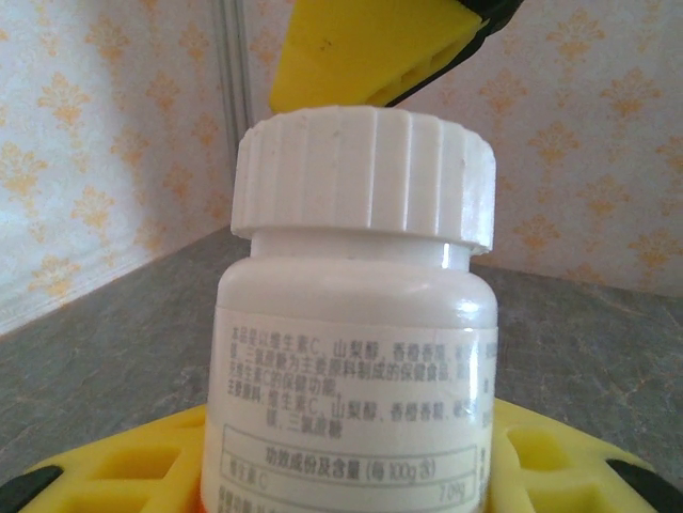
Q: What's the straight distance from the ribbed cap at <354, 168> over to the bottle at <352, 374>?
A: approx 0.025 m
Q: will need to grip the ribbed cap, how wide is it
A: Maybe 0.015 m.
Q: What size is the ribbed cap along its longest edge?
A: Maybe 0.039 m.
